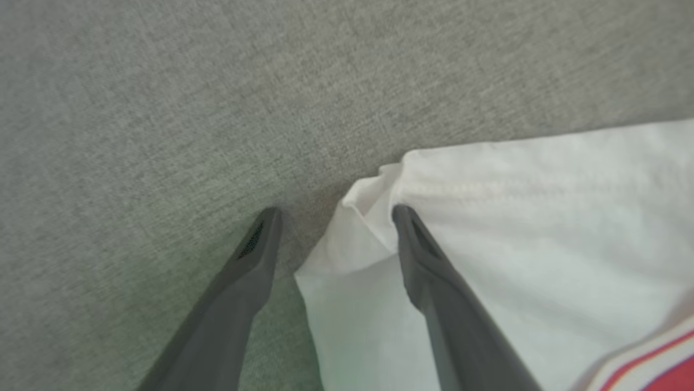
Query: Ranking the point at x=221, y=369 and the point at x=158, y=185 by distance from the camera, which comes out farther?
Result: point at x=158, y=185
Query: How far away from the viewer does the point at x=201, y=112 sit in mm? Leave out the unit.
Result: 98
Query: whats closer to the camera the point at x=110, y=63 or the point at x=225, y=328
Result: point at x=225, y=328
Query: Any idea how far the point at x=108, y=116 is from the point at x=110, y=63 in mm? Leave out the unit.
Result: 17
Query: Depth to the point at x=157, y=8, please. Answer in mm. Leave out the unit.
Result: 93
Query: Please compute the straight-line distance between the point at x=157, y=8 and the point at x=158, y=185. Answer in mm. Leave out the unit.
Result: 56
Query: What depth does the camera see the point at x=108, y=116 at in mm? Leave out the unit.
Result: 95
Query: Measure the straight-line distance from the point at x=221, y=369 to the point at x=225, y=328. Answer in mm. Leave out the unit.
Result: 9
